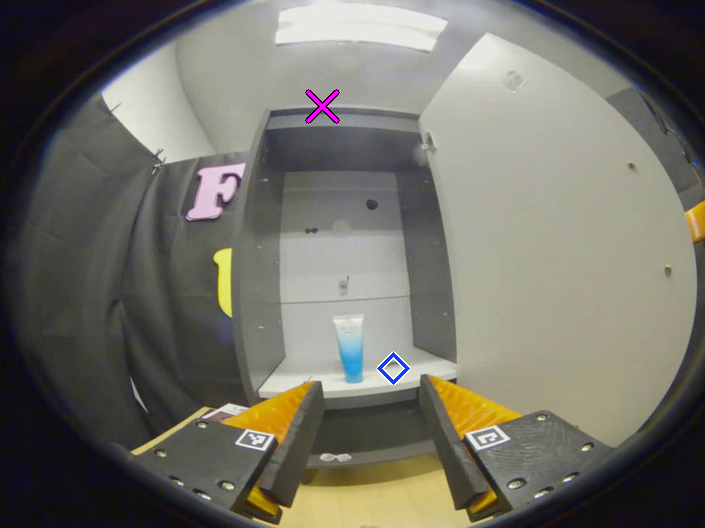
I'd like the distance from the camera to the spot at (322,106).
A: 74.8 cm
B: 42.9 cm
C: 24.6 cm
B
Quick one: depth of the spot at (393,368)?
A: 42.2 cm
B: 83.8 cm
A
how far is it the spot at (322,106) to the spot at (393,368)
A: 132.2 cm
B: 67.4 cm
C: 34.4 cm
B
